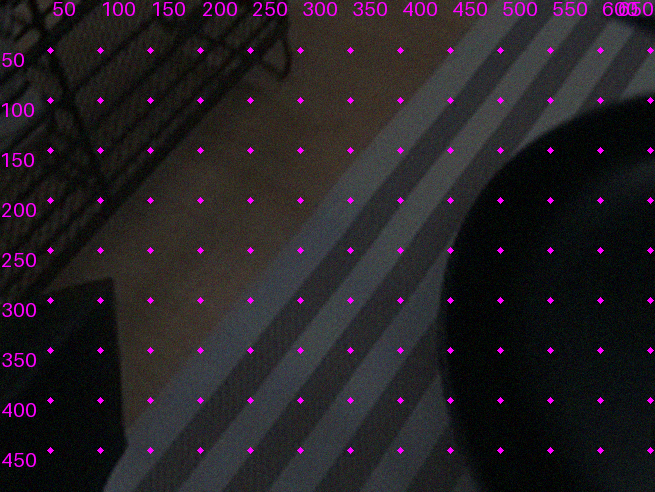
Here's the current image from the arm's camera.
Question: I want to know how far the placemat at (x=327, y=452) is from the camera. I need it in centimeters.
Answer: 22.8 centimeters

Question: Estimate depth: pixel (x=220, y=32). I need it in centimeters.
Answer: 31.5 centimeters

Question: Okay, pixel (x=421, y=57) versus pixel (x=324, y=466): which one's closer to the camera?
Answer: Pixel (x=324, y=466)

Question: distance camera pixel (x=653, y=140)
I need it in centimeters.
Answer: 27.4 centimeters

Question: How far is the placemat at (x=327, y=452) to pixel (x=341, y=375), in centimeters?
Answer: 2.6 centimeters

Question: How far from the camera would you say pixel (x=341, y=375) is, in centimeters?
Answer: 24.3 centimeters

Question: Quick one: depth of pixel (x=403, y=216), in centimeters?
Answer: 28.0 centimeters

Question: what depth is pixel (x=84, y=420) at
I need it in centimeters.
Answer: 8.6 centimeters

